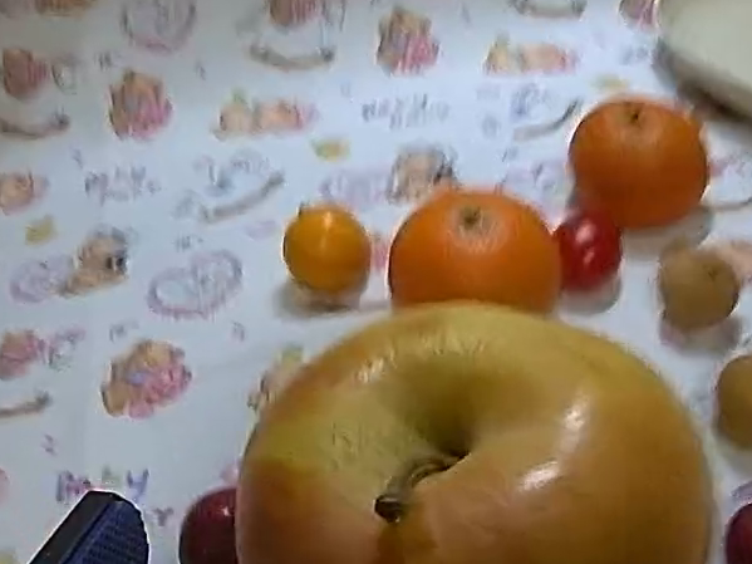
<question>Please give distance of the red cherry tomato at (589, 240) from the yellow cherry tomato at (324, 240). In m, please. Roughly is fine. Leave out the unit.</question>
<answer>0.08</answer>
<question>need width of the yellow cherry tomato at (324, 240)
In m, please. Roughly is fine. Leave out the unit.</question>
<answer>0.03</answer>
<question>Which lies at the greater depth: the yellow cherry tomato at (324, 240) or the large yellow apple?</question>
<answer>yellow cherry tomato</answer>
